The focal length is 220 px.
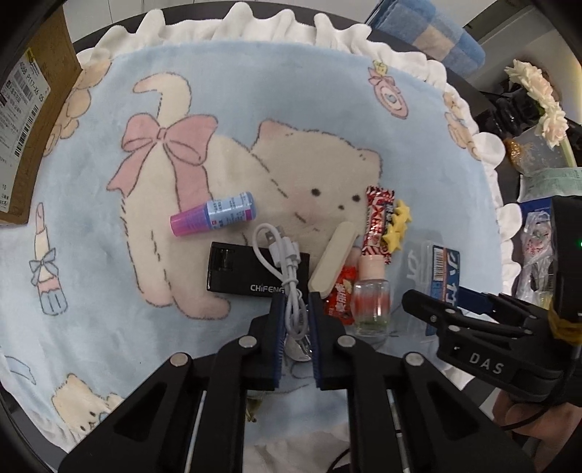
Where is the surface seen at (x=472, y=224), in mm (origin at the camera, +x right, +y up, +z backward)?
(238, 22, -232)

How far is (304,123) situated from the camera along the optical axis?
177 millimetres

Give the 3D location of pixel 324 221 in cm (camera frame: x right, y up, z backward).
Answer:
(2.1, 1.5, -16.9)

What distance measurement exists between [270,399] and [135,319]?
0.114 m

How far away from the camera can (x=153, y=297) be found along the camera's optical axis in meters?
0.126

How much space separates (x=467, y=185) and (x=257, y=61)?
1.019 feet

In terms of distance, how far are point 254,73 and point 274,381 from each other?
0.776 ft

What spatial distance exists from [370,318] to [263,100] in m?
0.201

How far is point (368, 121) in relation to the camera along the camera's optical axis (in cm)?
19.9

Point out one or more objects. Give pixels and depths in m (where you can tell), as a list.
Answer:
- white flowers (538,98)
- red candy wrapper (378,226): 0.174 m
- cardboard box (32,120)
- blue checked towel (425,28)
- black CHIFENG box (239,273): 0.139 m
- beige nail file (333,258): 0.156 m

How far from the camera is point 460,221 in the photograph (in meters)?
0.223

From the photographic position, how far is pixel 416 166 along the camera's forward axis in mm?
210

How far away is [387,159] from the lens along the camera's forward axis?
19.8 centimetres

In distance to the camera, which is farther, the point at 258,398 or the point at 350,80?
the point at 350,80

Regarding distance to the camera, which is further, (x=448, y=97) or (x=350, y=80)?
(x=448, y=97)

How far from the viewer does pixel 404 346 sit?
176 millimetres

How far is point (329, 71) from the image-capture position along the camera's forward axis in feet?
0.644

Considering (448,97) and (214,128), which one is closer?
(214,128)
